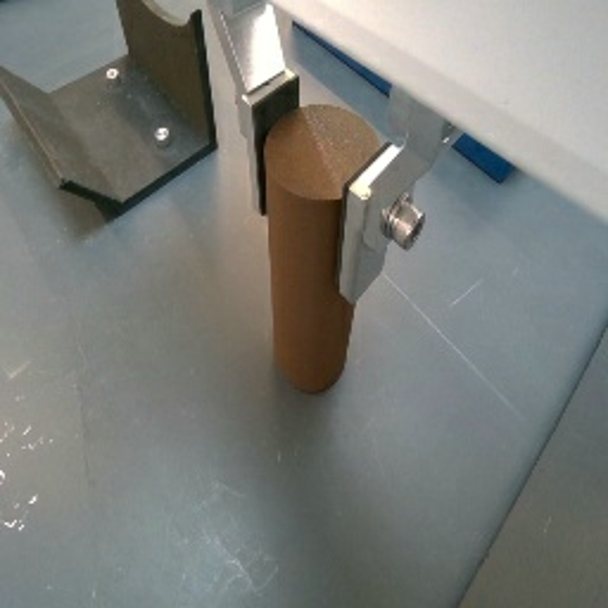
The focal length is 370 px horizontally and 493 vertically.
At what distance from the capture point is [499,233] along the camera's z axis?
25.2cm

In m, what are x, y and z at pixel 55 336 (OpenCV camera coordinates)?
(-0.135, 0.014, 0.206)

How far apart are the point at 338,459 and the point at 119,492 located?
0.104 meters

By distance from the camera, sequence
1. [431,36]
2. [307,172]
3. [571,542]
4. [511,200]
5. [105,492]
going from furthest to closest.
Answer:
[511,200] > [105,492] > [571,542] > [307,172] > [431,36]

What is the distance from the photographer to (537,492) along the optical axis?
0.550ft

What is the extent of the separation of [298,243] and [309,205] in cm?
1.5

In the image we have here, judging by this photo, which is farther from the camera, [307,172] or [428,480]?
[428,480]

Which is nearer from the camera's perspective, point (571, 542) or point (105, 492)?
point (571, 542)

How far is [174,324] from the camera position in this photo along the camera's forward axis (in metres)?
0.212

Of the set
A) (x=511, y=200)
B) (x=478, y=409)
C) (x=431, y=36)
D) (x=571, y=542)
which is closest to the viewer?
(x=431, y=36)

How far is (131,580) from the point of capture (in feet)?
0.517

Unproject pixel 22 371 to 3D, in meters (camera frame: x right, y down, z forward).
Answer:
(-0.147, 0.027, 0.196)

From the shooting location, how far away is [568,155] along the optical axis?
61mm

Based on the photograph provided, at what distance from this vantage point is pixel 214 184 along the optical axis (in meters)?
0.261

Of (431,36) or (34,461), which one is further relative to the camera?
(34,461)

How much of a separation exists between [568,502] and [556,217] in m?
0.165

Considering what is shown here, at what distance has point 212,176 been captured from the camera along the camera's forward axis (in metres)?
0.265

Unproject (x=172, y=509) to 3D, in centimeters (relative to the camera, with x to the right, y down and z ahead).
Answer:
(-5.8, 7.1, 17.0)

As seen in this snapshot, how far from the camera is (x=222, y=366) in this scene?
0.662 ft

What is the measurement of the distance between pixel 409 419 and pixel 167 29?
0.237 m

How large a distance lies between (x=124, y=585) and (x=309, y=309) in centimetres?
11.9

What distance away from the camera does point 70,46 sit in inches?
13.00

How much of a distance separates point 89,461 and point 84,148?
17.1cm
